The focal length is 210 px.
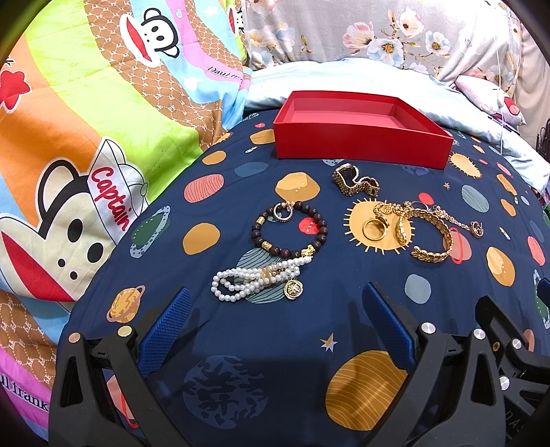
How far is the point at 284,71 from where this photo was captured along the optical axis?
0.77m

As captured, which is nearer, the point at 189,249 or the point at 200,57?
the point at 189,249

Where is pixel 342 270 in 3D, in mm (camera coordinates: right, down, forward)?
(48, 34, 145)

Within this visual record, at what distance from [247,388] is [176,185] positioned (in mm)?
240

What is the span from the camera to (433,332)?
5.8 centimetres

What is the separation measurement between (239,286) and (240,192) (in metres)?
0.11

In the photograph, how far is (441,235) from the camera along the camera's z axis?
152 mm

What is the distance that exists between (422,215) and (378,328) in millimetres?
138

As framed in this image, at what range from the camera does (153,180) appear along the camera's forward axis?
0.802 ft

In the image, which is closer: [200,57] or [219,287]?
[219,287]

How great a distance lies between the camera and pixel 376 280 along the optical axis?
0.442 ft

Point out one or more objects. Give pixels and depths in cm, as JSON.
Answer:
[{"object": "red cardboard box", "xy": [361, 144], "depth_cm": 22.5}]

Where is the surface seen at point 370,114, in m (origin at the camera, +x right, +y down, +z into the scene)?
(0.207, -0.235, 0.380)

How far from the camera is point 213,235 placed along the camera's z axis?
18.0 centimetres

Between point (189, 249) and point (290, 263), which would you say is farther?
point (189, 249)

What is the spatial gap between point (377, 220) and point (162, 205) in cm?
22.9

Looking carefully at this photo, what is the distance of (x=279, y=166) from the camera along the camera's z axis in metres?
0.25

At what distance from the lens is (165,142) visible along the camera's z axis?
0.820ft
